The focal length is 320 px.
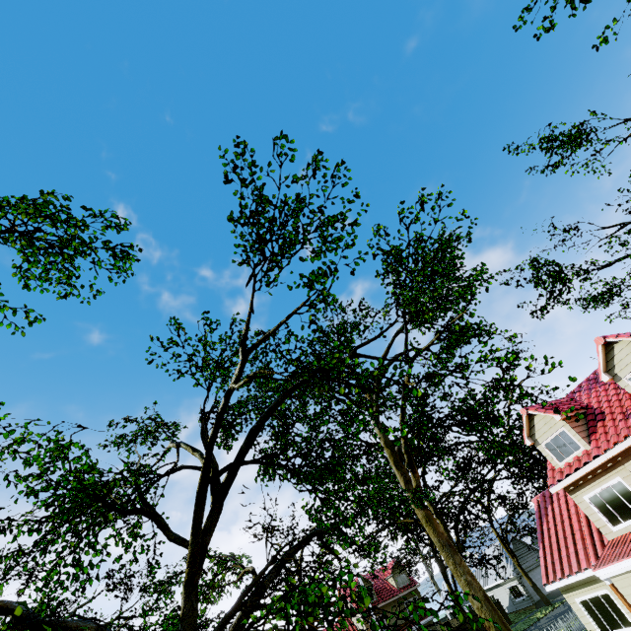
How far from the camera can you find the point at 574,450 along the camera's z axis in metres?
14.3

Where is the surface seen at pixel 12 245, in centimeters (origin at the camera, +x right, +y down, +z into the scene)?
(-1189, -273, 1238)

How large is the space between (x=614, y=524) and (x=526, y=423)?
4636mm

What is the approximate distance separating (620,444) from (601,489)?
257 cm

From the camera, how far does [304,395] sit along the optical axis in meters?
6.31

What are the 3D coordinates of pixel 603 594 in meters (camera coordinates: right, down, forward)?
(13.08, 12.64, 14.31)

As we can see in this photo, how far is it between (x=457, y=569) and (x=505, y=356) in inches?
493

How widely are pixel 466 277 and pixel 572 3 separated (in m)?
12.7

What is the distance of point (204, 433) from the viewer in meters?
8.56

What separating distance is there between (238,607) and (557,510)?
65.2 ft

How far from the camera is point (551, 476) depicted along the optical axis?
1502cm

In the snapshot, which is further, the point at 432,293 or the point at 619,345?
the point at 619,345

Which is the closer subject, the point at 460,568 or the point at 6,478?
the point at 6,478

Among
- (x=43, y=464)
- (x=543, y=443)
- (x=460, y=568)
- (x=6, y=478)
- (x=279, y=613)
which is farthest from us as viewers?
(x=460, y=568)

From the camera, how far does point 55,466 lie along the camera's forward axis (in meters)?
5.60

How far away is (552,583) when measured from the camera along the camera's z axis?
15828 mm

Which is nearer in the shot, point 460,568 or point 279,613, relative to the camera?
point 279,613

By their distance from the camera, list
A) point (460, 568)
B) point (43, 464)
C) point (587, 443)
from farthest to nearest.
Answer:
point (460, 568)
point (587, 443)
point (43, 464)

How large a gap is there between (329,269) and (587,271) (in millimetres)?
25817

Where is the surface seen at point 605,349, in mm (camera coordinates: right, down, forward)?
(12036, 1410, 13078)

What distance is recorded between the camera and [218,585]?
322 inches

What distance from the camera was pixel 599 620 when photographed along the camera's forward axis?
47.6 feet

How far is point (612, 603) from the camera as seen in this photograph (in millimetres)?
14047
